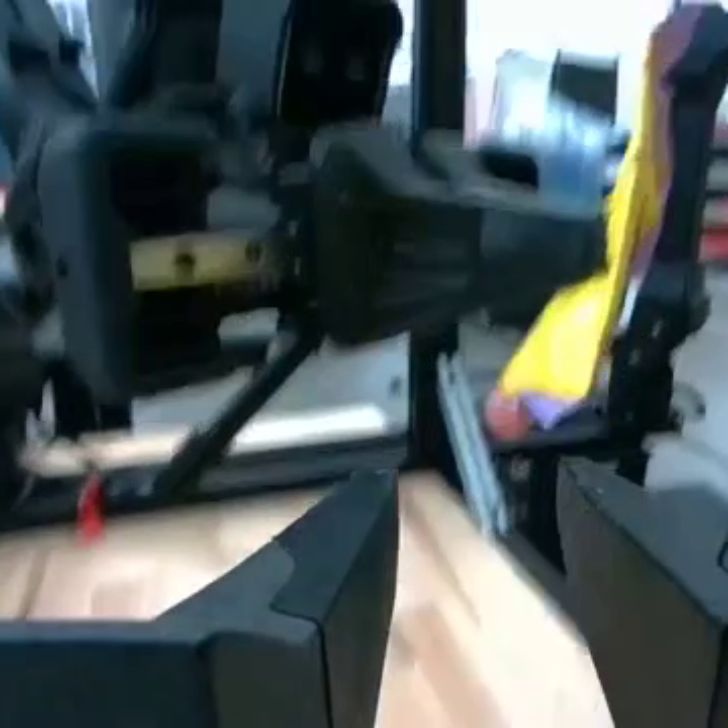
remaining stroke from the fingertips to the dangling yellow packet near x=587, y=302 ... 6.0 cm
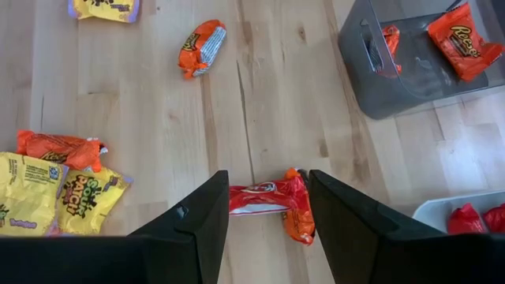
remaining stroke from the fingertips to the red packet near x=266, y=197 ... 11.2 cm
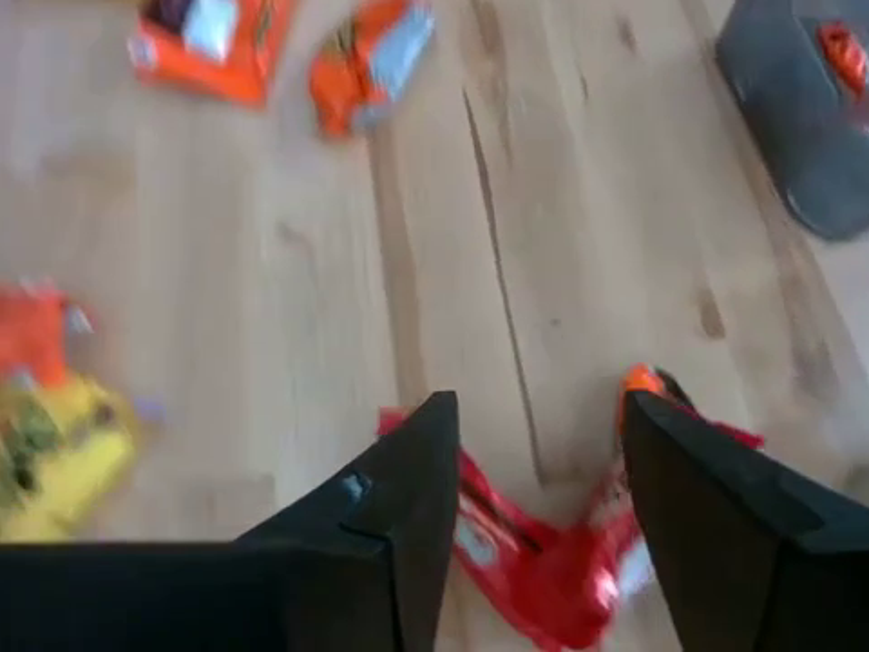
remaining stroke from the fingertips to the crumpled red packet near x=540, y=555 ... 4.4 cm
